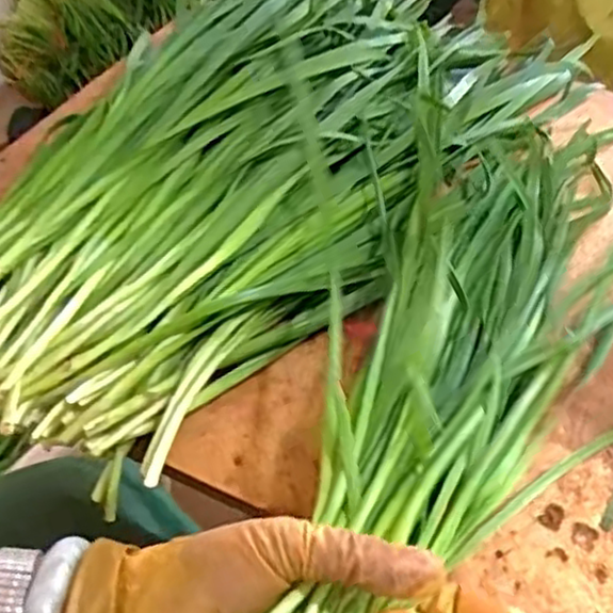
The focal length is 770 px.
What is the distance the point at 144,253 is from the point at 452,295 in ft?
0.56

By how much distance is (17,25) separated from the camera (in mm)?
1411

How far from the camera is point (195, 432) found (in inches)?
15.37

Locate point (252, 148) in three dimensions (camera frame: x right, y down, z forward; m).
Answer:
(-0.033, -0.097, 0.476)

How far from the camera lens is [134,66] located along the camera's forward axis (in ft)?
1.71

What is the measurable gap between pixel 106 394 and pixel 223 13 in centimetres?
30.3

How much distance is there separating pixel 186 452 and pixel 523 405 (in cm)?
16.8

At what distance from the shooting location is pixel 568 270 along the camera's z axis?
472 mm

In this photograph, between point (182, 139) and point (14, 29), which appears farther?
point (14, 29)

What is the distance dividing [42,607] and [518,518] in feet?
0.71

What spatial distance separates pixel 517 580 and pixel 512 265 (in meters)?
0.20

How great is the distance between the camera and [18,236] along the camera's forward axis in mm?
413

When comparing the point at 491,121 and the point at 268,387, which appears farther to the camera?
the point at 491,121

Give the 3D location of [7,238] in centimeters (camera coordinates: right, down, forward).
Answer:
(-15.7, -3.6, 41.1)

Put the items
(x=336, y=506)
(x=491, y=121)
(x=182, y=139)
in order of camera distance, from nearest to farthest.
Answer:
1. (x=336, y=506)
2. (x=182, y=139)
3. (x=491, y=121)

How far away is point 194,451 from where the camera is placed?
0.39 m

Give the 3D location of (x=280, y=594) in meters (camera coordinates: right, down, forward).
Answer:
(-0.009, 0.105, 0.279)

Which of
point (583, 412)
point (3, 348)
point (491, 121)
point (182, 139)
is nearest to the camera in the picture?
point (3, 348)

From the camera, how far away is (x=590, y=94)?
0.61 m

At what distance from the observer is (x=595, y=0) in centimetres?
118.9

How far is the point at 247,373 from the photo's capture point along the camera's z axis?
41.4 centimetres

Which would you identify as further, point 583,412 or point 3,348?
point 583,412

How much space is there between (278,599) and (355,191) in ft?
0.87
